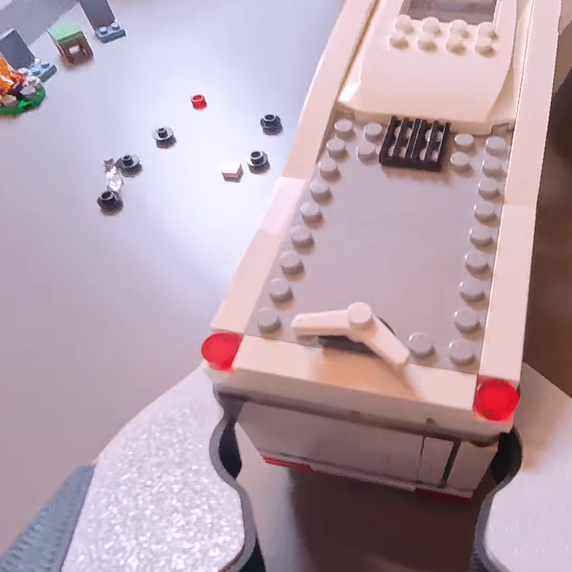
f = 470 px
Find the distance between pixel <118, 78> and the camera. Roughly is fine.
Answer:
Close to 34 centimetres.
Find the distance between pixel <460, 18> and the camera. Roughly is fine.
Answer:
Close to 16 centimetres.
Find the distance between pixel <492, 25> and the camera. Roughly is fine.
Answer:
Close to 15 centimetres.
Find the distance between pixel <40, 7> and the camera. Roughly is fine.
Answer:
Close to 41 centimetres.
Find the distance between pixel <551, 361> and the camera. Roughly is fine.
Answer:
Close to 16 centimetres.
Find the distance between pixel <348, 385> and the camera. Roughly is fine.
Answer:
Close to 9 centimetres.
